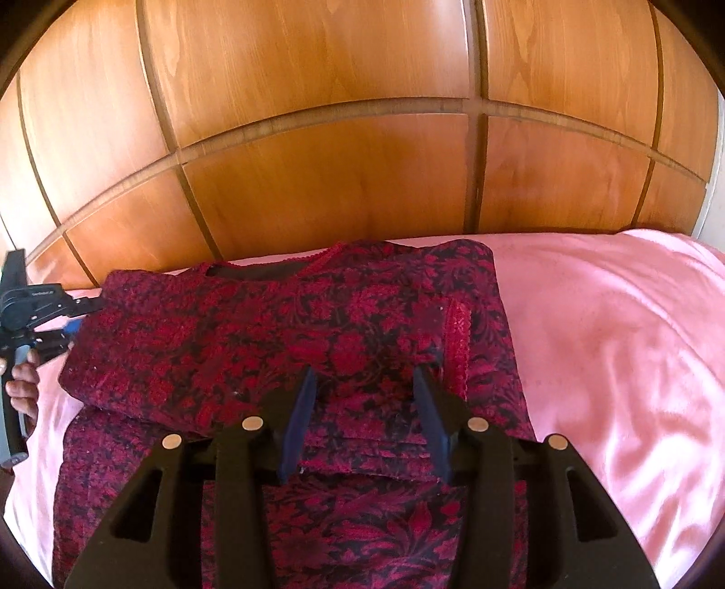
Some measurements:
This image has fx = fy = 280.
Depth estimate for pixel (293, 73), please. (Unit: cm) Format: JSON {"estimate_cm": 23.2}
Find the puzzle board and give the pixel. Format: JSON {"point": null}
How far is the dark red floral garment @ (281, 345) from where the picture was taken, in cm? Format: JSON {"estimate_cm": 16.4}
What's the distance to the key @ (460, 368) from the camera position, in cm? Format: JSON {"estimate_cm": null}
